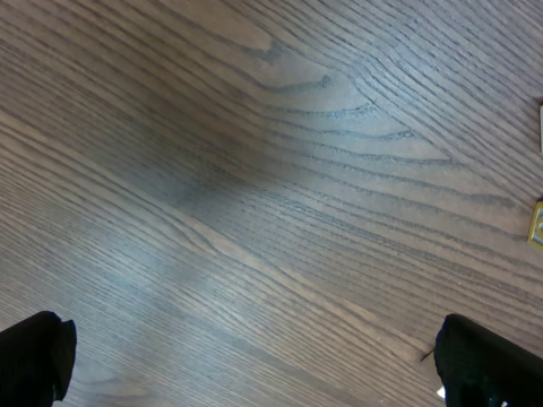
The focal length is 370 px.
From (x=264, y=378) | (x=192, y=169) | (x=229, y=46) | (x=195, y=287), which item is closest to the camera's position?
(x=229, y=46)

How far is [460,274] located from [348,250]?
0.08 meters

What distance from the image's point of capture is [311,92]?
0.726 feet

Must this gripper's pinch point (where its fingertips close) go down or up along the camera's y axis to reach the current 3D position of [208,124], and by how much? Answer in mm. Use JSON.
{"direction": "up", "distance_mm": 83}

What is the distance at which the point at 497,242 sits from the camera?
26.1 centimetres

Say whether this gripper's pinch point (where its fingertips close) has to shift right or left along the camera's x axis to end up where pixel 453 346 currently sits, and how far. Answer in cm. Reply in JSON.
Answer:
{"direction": "right", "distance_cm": 5.0}

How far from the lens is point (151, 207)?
0.24 m

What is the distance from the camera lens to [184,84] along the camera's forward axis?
0.22 metres

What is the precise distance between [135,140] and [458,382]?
0.681 ft

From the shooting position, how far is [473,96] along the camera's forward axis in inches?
8.88

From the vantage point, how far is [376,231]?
25.5 cm

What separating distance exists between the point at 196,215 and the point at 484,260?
202 millimetres

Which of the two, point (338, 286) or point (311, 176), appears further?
point (338, 286)

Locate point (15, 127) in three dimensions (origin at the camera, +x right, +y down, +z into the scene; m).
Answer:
(-0.164, -0.049, 0.221)

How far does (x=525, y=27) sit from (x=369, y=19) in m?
0.09

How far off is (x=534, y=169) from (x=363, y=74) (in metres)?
0.13

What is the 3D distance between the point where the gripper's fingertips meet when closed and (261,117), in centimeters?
15.7

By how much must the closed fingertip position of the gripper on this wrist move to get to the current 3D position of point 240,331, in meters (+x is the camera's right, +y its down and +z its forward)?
(-0.016, 0.065, 0.187)

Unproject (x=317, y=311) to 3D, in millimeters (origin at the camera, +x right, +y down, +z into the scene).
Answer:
(34, 81, 277)

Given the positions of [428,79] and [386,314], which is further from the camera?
[386,314]

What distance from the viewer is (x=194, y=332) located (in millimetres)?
282

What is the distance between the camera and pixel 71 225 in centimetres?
24.7

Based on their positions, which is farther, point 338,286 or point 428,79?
point 338,286

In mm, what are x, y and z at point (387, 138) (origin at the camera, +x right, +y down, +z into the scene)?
(71, -40, 233)

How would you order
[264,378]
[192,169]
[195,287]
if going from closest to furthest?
[192,169] < [195,287] < [264,378]

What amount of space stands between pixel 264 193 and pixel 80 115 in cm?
12.6

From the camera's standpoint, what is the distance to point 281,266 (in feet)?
0.86
